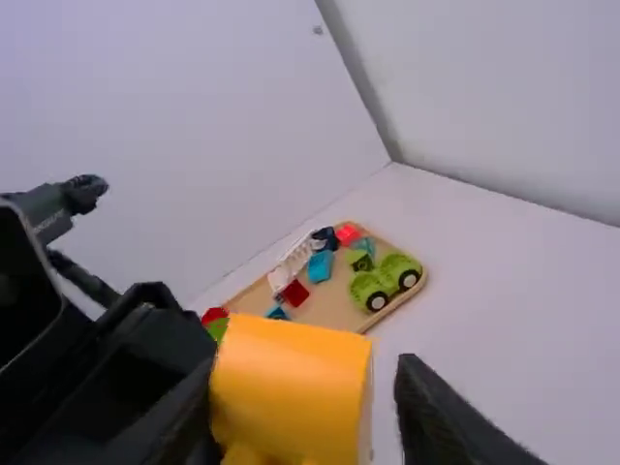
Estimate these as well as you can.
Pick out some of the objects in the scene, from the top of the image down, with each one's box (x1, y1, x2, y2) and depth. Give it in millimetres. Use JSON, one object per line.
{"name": "wooden tray", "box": [225, 222, 427, 333], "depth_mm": 538}
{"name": "red toy block", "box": [335, 224, 361, 246], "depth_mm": 639}
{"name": "dark blue toy piece", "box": [311, 227, 340, 252], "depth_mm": 648}
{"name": "blue toy block", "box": [350, 237, 376, 260], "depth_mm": 581}
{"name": "blue toy block", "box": [307, 249, 334, 284], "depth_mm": 598}
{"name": "green toy block", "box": [346, 249, 374, 272], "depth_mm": 541}
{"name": "green toy car", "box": [350, 253, 422, 313], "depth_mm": 474}
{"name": "red toy block", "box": [280, 279, 309, 307], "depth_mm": 575}
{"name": "blue toy block", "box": [265, 304, 291, 321], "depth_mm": 544}

